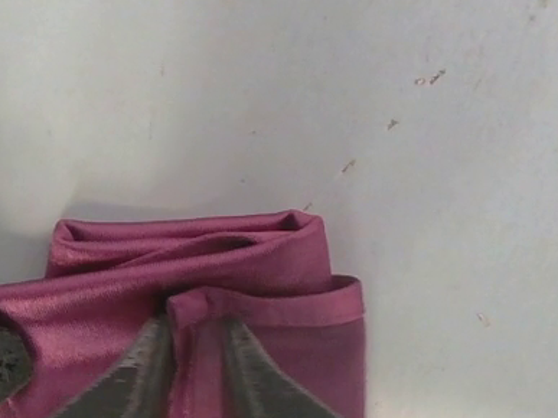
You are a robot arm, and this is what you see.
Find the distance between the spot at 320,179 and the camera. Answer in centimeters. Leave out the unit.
16.2
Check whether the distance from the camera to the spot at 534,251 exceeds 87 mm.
yes
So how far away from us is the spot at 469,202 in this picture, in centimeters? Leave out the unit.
17.2
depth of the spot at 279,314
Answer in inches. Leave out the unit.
6.0
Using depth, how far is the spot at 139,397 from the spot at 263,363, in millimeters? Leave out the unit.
27
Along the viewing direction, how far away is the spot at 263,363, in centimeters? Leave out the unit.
11.2
